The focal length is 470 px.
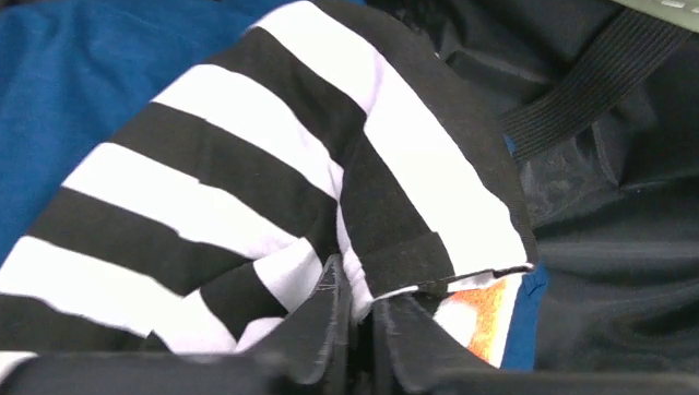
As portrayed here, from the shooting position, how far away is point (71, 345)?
150 millimetres

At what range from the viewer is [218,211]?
157mm

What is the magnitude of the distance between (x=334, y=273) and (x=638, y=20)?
0.13m

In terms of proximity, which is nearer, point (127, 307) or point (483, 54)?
point (127, 307)

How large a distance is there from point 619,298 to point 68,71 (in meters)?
0.25

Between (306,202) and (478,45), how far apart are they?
4.47 inches

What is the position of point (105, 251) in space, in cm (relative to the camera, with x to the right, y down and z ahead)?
(-7.9, 1.8, 15.4)

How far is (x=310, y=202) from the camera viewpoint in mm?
159

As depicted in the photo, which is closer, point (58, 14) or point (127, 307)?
point (127, 307)

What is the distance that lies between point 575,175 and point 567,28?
0.07 m

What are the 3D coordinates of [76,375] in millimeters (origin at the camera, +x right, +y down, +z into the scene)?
(-19, 13, 34)

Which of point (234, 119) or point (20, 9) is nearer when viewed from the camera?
point (234, 119)

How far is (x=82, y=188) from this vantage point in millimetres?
155

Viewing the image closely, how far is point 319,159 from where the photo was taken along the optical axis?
0.16 m

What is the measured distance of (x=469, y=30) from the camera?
0.21 m

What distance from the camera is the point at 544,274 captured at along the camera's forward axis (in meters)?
0.21

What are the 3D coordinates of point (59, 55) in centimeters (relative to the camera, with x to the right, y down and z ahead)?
(-10.8, -5.3, 18.1)

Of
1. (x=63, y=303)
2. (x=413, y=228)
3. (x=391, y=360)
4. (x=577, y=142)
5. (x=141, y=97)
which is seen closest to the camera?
(x=391, y=360)

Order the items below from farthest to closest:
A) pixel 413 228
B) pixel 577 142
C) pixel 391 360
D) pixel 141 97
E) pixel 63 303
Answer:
pixel 577 142
pixel 141 97
pixel 63 303
pixel 413 228
pixel 391 360

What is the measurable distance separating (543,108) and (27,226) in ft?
0.65

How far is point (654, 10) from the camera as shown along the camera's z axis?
14.8 cm

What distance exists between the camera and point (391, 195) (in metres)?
0.12

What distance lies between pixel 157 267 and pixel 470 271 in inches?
4.08
